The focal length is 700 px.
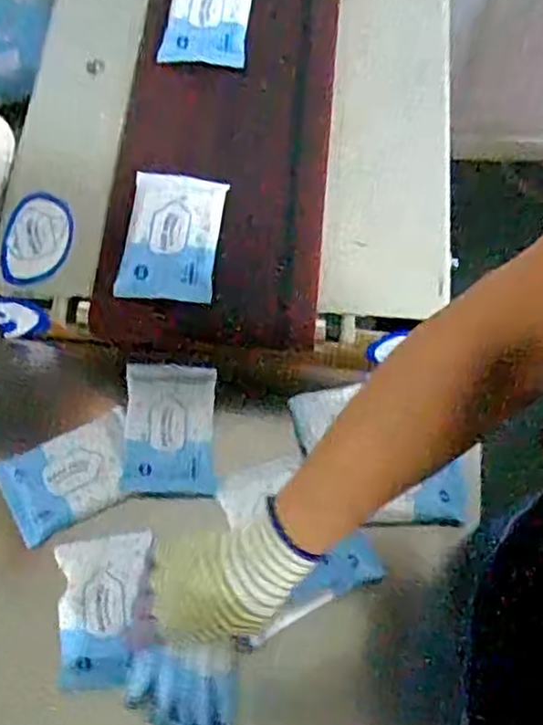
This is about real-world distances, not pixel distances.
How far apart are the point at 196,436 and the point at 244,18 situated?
50.0cm

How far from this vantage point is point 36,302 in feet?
2.248

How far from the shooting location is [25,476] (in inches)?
25.12

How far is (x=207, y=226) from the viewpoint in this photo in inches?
26.52

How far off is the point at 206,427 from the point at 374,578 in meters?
0.210

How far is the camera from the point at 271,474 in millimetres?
640

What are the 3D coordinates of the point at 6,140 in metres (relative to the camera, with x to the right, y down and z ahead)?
(-0.276, -0.219, 0.774)

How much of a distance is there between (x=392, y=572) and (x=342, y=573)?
0.148 ft

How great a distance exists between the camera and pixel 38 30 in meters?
1.336

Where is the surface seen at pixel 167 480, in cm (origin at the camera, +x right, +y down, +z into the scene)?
(-9.8, 11.7, 64.5)

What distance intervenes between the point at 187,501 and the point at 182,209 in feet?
0.891

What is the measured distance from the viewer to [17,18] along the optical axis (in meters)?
1.303

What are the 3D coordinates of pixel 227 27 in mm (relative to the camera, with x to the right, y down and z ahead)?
(-51, -355, 865)

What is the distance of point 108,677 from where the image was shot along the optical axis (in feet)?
1.862

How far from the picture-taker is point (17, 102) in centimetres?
139.4

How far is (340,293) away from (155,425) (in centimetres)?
36.5

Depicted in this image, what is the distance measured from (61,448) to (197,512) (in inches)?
5.66

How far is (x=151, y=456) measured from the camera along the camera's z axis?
651mm
